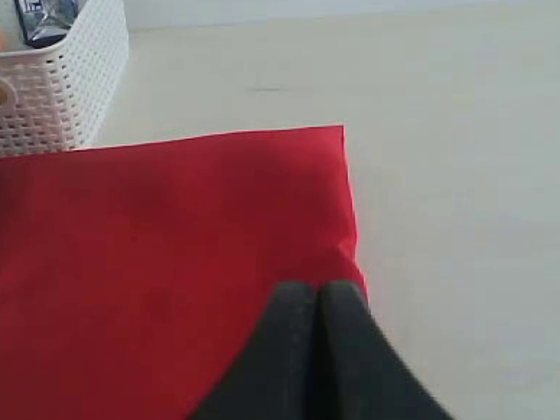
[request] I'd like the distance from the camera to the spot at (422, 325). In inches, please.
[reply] 14.1
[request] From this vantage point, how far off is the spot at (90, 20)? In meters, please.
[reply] 0.513
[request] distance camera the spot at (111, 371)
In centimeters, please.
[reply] 34.9
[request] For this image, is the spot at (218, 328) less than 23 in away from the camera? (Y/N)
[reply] Y.
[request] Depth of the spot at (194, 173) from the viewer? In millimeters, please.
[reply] 447
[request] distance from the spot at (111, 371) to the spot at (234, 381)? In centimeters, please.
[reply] 27.8
